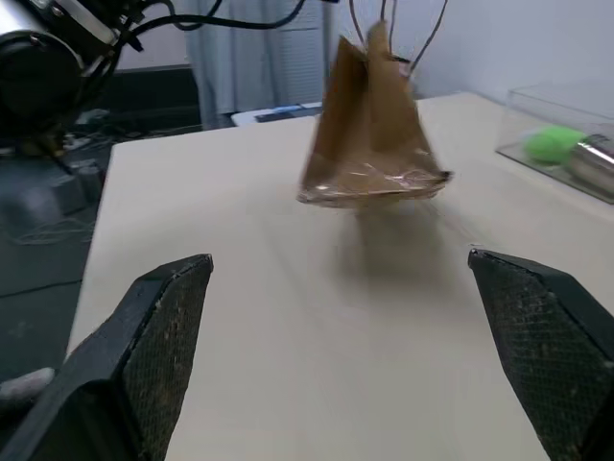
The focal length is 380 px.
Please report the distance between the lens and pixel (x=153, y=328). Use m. It's 0.067 meters away.
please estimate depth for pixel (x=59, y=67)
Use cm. Pixel (x=59, y=67) sits about 26.6 centimeters away.
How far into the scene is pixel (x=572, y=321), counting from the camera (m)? Looks like 0.065 meters.
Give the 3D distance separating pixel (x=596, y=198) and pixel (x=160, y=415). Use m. Roughly 0.554 meters.
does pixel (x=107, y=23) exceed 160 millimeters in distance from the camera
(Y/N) Y
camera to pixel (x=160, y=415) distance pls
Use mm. The camera is 69 millimeters from pixel (x=160, y=415).
